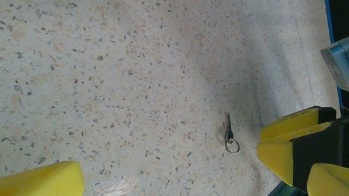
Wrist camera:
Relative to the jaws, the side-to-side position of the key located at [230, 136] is 38 mm to the right.
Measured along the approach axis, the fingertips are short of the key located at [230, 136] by 140 mm.
